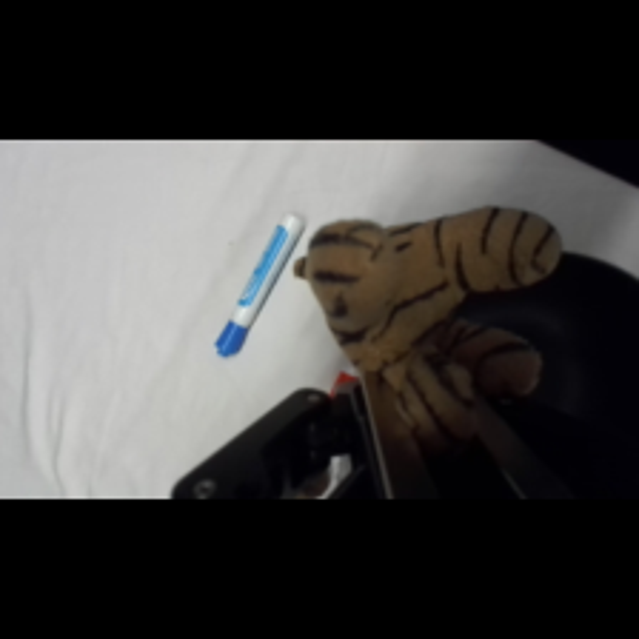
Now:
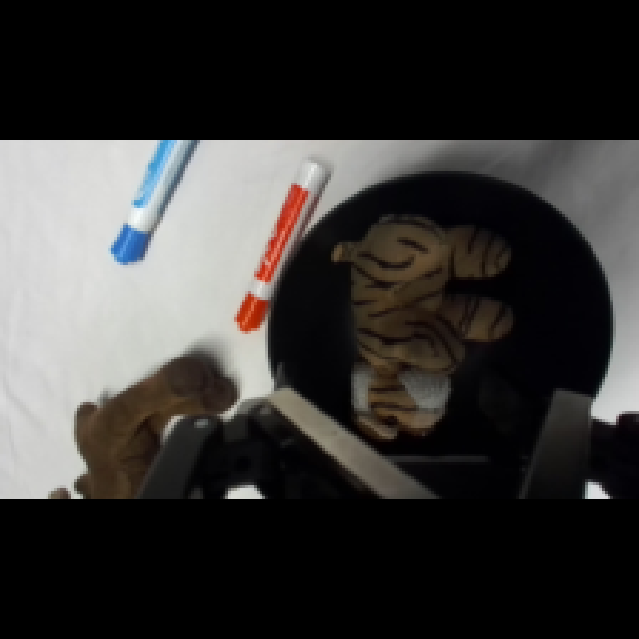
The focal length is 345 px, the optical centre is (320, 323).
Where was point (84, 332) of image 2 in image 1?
[177, 425]
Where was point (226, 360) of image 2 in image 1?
hidden
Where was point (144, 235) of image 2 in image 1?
[244, 329]
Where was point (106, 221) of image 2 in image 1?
[208, 320]
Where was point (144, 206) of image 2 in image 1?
[249, 304]
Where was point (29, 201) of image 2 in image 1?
[140, 309]
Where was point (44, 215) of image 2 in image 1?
[152, 320]
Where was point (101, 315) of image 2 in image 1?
[196, 406]
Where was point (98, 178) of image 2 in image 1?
[204, 286]
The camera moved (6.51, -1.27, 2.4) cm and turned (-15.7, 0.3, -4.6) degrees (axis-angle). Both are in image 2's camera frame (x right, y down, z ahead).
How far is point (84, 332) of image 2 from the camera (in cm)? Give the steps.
In image 1: (177, 425)
Lens distortion: small
Corrected for the turn = (177, 425) rotated by (15.7, -0.3, 4.6) degrees = (176, 317)
Shift in x = 176 - 84 = 92 px
Pixels from centre = 176 - 320 = -144 px
Depth = (focal length × move right - pixels from centre × move ahead) / shift = (345 × 6.51 - (-144) × 2.4) / 92 = (2245.95 - (-345.6)) / 92 = 2591.55 / 92 = 28.2 cm
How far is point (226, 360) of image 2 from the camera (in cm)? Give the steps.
In image 1: hidden, so can't triangulate
Estimated depth ≈ 26.7 cm
